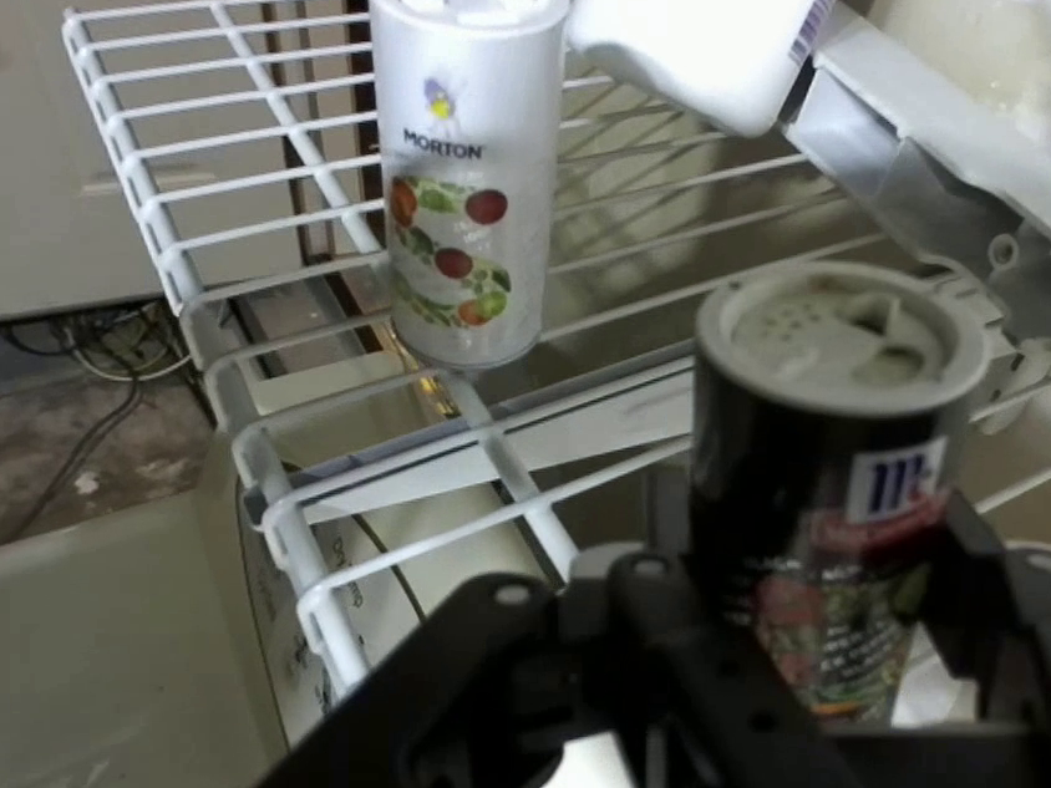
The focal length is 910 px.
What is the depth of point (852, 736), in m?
0.096
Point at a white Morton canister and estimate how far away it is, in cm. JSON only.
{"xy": [471, 169], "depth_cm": 19.9}
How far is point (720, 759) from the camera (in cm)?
8.3
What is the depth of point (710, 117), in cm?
32.2
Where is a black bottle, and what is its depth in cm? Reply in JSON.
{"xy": [783, 479], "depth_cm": 12.2}
